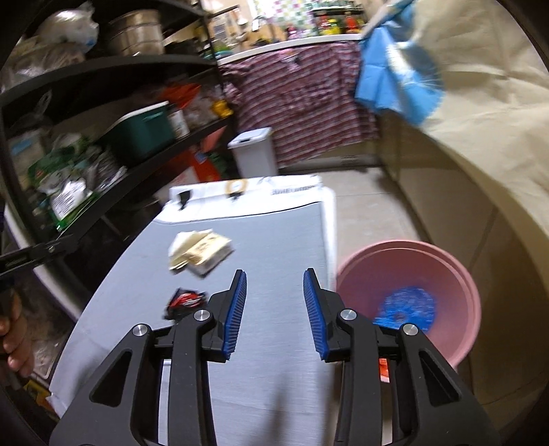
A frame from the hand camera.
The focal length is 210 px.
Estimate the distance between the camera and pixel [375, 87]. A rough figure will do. Roughly 602 millimeters.
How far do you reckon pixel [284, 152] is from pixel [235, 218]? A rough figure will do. Roughly 876 millimeters.
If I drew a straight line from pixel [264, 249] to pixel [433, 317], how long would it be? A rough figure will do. Roughly 343 millimeters.
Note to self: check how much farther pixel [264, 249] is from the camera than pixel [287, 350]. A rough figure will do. Roughly 145 millimeters.
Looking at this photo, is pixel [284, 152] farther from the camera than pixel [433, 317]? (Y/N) Y.
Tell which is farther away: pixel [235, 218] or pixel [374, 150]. Pixel [374, 150].
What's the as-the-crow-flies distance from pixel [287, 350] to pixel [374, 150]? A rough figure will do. Roughly 1251 millimeters.
